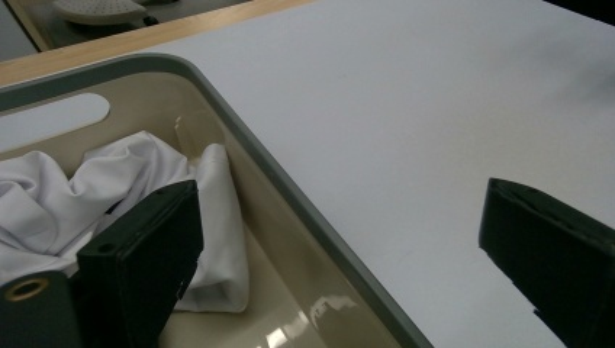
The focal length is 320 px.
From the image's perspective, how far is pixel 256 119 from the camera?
303 mm

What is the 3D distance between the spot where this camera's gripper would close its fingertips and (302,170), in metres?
0.15

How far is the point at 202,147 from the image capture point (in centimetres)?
23.2

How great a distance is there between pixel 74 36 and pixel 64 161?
173.4 cm

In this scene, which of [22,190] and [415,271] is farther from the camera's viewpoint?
[415,271]

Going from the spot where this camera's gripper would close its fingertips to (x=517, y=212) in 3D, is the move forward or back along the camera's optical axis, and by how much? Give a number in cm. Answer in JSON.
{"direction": "back", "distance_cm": 3.7}

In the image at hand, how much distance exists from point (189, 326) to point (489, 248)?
0.17 metres

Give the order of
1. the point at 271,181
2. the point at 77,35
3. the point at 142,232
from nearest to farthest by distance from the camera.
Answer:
the point at 142,232 < the point at 271,181 < the point at 77,35

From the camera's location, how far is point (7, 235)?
0.16 m

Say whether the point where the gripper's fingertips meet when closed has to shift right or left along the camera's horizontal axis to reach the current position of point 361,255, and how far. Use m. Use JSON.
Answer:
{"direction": "right", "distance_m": 0.027}

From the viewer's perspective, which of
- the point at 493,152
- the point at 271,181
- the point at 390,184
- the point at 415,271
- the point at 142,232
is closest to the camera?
the point at 142,232

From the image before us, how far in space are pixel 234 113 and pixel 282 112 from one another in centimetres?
14.5

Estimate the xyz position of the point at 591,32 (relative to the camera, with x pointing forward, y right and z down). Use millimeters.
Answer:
(453, 409, -205)

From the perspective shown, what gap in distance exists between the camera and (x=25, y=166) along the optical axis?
0.566 feet

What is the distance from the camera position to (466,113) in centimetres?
32.3

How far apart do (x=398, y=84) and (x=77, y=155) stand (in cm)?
30.5

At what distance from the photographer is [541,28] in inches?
17.98

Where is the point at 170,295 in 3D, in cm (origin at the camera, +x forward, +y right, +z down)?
(7.3, -3.2, 2.8)

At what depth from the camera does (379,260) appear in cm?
21.5

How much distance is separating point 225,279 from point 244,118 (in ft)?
0.62

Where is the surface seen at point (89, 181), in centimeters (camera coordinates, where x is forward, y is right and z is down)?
(17.4, -12.1, 0.4)

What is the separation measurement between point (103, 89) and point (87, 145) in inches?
1.73

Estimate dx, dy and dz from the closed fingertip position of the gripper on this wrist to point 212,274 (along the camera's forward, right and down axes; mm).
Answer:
(30, -53, 39)

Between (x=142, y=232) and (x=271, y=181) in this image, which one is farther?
(x=271, y=181)

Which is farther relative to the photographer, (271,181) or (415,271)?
(415,271)

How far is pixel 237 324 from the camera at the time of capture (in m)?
0.18

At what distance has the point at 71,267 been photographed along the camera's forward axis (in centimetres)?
16.5
